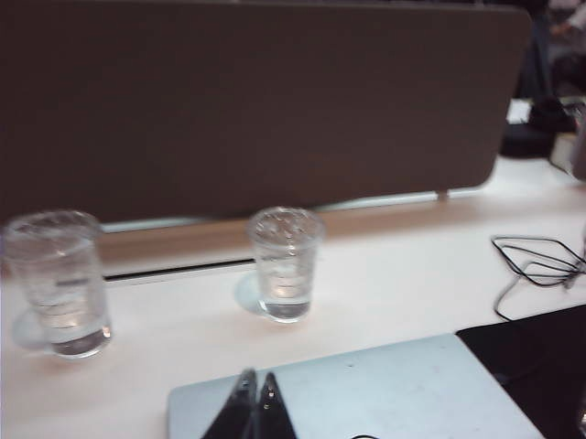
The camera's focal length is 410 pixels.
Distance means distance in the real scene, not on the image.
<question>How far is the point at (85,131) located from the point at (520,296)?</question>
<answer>Between the point at (85,131) and the point at (520,296), the distance is 0.666 meters.</answer>
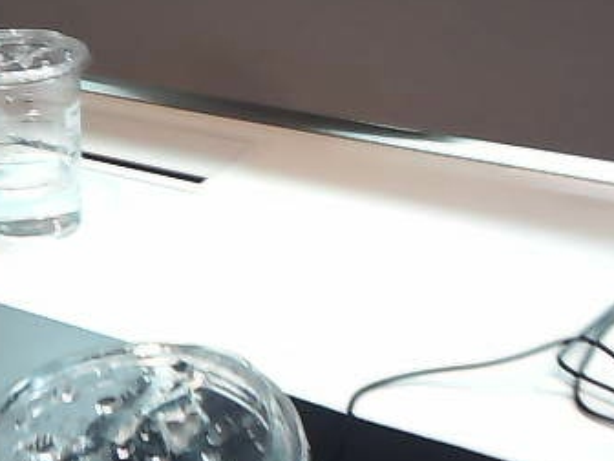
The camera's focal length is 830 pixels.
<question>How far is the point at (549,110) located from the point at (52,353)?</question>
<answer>Between the point at (549,110) and the point at (52,353), the distance is 0.413 meters.</answer>
